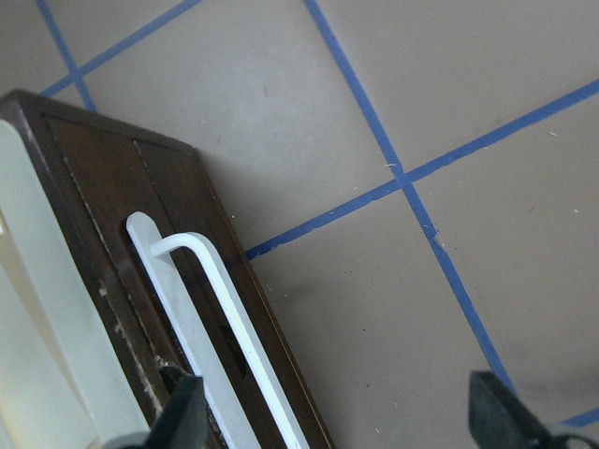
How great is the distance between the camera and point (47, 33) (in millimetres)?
431

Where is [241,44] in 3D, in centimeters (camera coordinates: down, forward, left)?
(-16.6, 39.5, 5.4)

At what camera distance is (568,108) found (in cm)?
34.6

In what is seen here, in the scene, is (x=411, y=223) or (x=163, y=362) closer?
(x=163, y=362)

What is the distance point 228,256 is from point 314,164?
112mm

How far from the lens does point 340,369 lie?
1.285 feet

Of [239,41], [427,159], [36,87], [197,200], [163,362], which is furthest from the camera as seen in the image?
[36,87]

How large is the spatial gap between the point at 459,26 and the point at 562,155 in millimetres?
135

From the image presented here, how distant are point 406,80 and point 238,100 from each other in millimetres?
150

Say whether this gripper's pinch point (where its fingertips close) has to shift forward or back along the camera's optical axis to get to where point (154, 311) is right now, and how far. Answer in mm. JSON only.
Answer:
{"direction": "forward", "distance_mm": 66}

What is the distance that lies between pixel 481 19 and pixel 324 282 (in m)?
0.26

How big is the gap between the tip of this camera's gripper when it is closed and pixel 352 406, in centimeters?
25.5

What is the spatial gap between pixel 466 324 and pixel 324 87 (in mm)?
239

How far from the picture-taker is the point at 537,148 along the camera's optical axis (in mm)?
351

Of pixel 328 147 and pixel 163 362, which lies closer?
pixel 163 362

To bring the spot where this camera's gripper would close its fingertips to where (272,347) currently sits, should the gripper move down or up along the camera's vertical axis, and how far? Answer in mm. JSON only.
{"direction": "down", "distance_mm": 44}

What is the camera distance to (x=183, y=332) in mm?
234

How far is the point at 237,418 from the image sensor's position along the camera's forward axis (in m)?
0.25

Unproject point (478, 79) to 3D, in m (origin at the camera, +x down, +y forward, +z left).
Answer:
(-0.121, 0.358, -0.147)

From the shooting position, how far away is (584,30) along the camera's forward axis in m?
0.34

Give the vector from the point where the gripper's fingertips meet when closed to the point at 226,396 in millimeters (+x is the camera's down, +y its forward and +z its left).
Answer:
(39, 86, 54)

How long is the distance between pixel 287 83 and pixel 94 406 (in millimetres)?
298

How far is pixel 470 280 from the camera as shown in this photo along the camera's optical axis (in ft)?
1.20

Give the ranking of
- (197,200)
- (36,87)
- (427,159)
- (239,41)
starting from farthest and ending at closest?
(36,87) > (239,41) > (427,159) > (197,200)

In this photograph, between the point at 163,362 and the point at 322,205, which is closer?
the point at 163,362

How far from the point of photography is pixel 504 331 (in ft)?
1.19

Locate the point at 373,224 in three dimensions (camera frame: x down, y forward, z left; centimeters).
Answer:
(-0.1, 38.0, -6.4)
